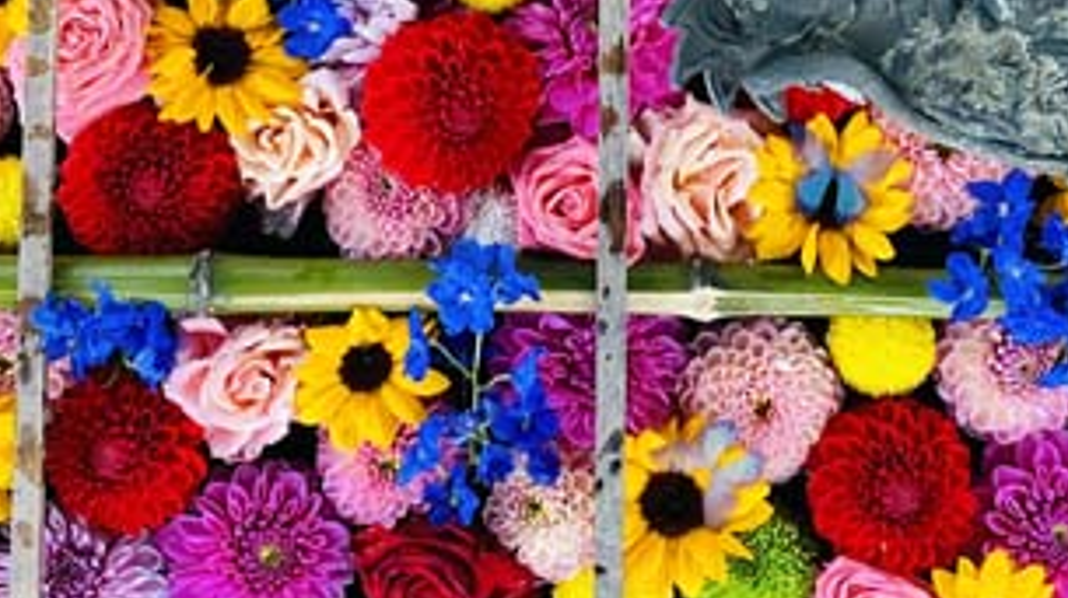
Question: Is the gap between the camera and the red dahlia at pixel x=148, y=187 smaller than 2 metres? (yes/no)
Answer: yes

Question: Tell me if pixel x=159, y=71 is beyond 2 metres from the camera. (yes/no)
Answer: no

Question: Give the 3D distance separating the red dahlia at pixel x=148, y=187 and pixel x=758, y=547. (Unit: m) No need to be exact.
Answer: roughly 0.31 metres

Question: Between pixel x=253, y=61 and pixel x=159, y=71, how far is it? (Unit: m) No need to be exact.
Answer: roughly 0.04 metres

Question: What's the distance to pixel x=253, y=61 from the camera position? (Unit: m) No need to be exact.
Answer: roughly 1.05 metres

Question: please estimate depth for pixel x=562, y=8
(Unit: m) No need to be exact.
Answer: roughly 1.05 metres

